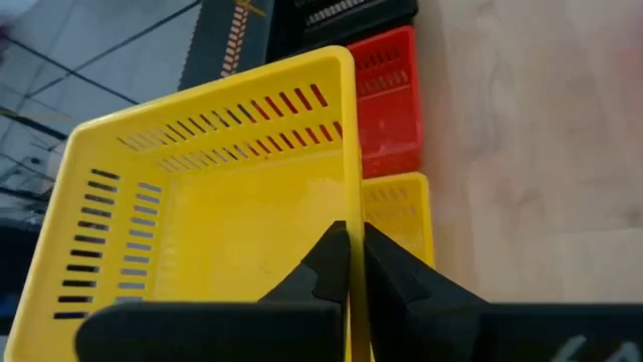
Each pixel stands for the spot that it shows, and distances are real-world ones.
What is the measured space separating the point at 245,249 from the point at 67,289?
0.085m

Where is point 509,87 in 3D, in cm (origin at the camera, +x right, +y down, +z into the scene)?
(14.7, -7.6, 25.6)

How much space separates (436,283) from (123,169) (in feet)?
0.583

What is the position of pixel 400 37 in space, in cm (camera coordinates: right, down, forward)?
(6.1, -11.7, 25.8)

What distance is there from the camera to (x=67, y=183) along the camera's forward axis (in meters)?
0.159

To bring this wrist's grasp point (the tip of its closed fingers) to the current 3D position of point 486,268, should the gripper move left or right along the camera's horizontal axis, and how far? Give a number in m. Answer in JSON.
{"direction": "right", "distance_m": 0.098}

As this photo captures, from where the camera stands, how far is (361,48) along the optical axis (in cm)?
27.3

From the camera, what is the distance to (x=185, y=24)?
2483 mm

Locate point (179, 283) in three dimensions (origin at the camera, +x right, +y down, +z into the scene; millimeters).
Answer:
(-80, 54, 178)

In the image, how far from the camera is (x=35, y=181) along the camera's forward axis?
7.600ft

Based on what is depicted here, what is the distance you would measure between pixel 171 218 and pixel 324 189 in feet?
0.323

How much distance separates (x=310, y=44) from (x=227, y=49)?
6.203 ft

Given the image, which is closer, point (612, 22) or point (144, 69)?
point (612, 22)

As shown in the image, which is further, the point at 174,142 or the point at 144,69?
the point at 144,69

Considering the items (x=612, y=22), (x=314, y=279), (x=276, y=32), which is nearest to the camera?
(x=314, y=279)

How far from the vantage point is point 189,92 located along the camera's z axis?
0.467 ft

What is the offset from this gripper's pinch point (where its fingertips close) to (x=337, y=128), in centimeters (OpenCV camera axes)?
(-0.4, -4.5, 4.2)

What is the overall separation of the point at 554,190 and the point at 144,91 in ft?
8.943

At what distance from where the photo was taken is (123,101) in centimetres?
245.3

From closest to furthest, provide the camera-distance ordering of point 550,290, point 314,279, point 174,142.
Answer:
point 314,279 < point 174,142 < point 550,290

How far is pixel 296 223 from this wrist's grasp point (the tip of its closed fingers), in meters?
0.056

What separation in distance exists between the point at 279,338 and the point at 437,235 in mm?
221

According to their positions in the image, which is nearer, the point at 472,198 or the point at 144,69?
the point at 472,198

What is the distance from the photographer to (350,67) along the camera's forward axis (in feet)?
0.368

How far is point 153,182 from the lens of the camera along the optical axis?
19.2 cm

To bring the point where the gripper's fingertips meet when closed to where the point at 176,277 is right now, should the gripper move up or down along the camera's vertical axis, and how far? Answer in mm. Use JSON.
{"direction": "down", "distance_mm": 32}

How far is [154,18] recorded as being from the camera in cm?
284.1
